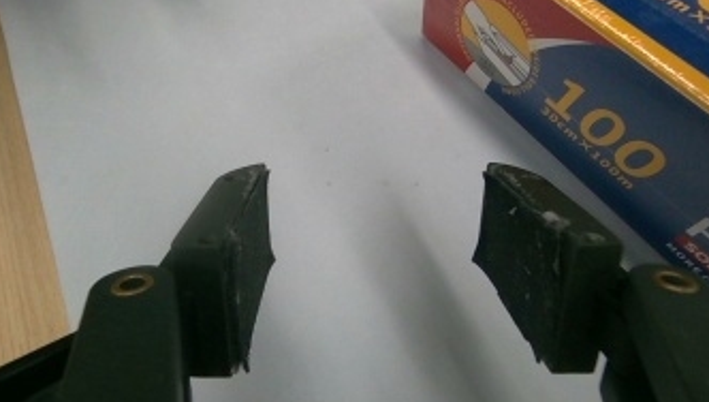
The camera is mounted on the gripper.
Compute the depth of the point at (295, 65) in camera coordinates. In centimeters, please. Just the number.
18.4
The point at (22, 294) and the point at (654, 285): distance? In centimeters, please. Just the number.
19.9
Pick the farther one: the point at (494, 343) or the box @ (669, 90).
point at (494, 343)
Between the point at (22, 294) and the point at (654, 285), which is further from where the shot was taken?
point at (22, 294)
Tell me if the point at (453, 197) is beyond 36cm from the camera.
no
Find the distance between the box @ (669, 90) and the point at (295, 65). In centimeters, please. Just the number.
12.7
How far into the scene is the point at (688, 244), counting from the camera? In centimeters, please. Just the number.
12.5
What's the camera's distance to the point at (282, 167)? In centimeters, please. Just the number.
16.4
